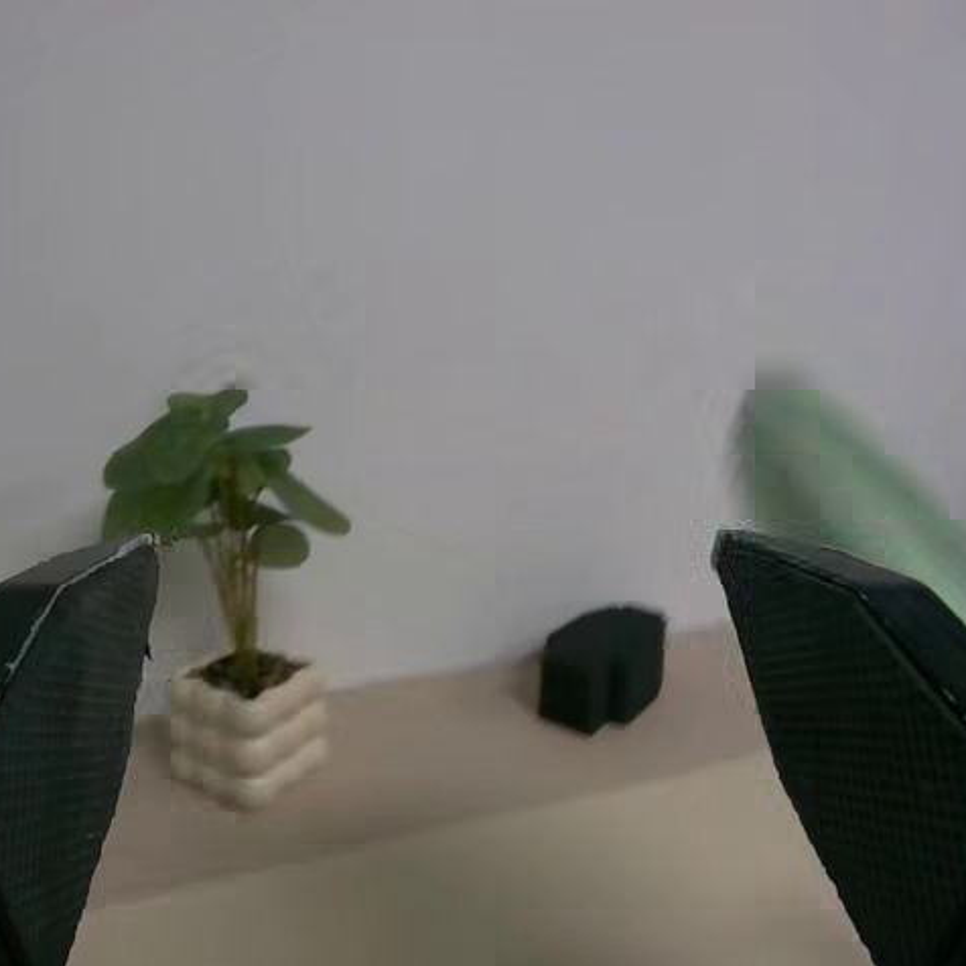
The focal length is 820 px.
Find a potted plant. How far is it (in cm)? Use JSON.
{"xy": [199, 481], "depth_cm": 50.8}
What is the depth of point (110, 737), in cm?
8.3
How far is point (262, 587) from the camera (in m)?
0.673
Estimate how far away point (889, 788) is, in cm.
6.9
